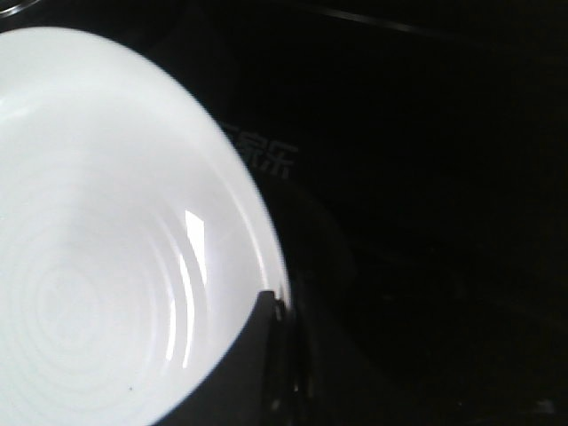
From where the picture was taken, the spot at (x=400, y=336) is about 16.8 cm away.
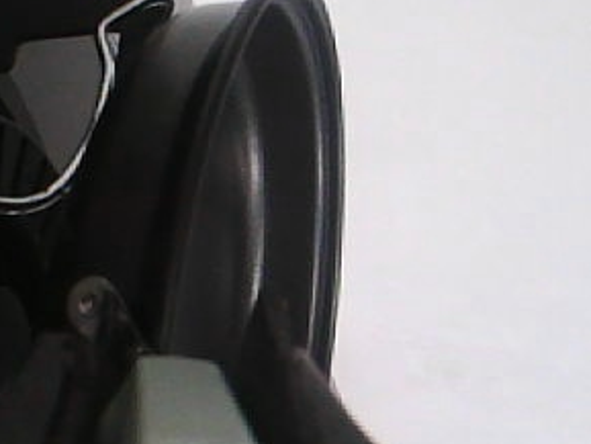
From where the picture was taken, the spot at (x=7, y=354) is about 24.3 cm away.
